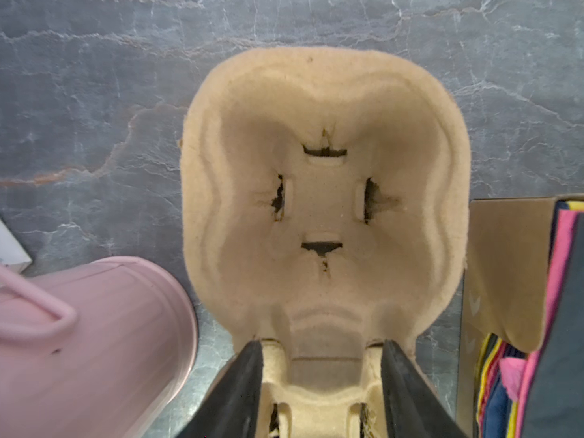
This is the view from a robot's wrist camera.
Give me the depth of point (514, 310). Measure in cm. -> 11.0 cm
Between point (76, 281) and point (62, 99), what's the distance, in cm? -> 11.7 cm
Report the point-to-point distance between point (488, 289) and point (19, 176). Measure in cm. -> 28.0 cm
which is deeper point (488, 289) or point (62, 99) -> point (62, 99)
